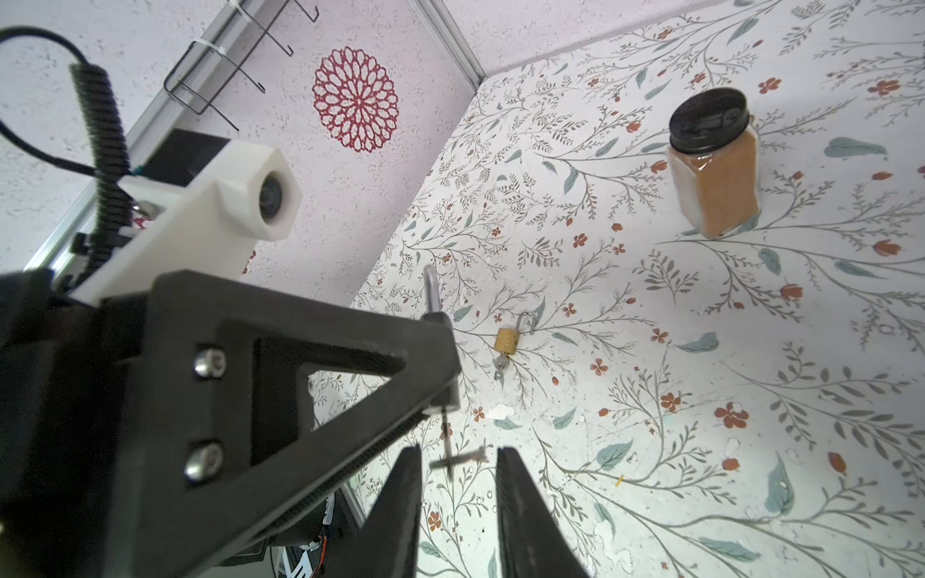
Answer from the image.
In the photo, is the brass lock at (506, 340) right or left of the jar at (716, 170)? Answer: left
with the brass lock at (506, 340) as reference, is the jar at (716, 170) up or down in the image Answer: up
Is advancing the gripper 90 mm enough to take its fingertips past the jar at (716, 170)? Yes or no? Answer: no
Does forward motion of 100 mm put the gripper's fingertips on the near side of the point level with the brass lock at (506, 340)? Yes or no? Answer: yes
